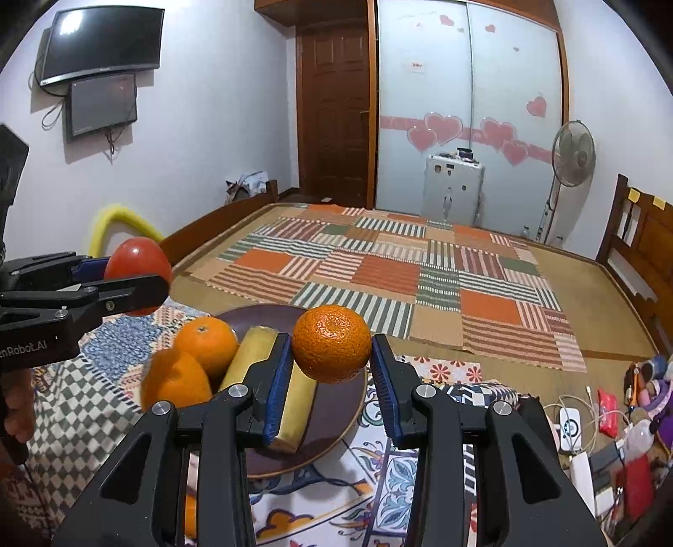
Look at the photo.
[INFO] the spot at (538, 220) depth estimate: 1523 millimeters
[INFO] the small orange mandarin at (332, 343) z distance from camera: 104 millimeters
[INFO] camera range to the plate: 180 millimeters
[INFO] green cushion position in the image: not in the image
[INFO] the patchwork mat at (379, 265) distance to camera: 793 millimeters
